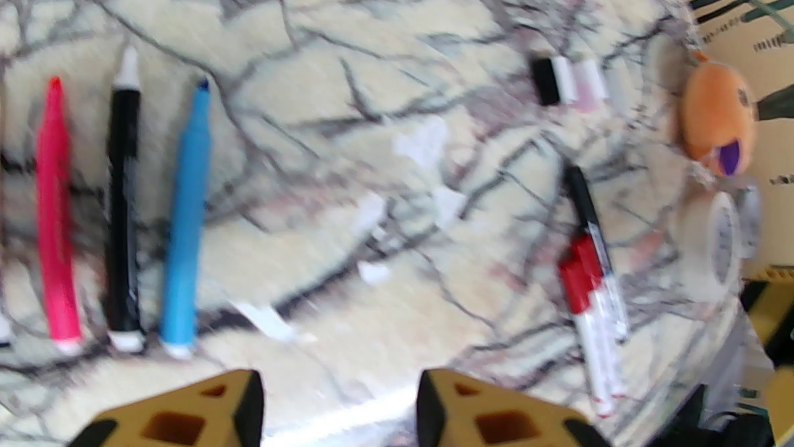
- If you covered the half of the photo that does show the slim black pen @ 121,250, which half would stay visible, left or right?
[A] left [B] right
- [B] right
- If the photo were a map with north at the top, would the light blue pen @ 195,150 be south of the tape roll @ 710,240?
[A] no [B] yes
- [A] no
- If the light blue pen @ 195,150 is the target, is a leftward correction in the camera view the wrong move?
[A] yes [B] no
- [B] no
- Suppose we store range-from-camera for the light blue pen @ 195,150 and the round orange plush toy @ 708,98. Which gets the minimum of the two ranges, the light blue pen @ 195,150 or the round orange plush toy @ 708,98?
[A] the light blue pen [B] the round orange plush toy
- [A] the light blue pen
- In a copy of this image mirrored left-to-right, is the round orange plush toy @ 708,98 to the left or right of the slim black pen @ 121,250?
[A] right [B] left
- [B] left
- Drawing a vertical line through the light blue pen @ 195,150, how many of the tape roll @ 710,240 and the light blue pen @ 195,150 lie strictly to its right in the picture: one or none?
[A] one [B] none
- [A] one
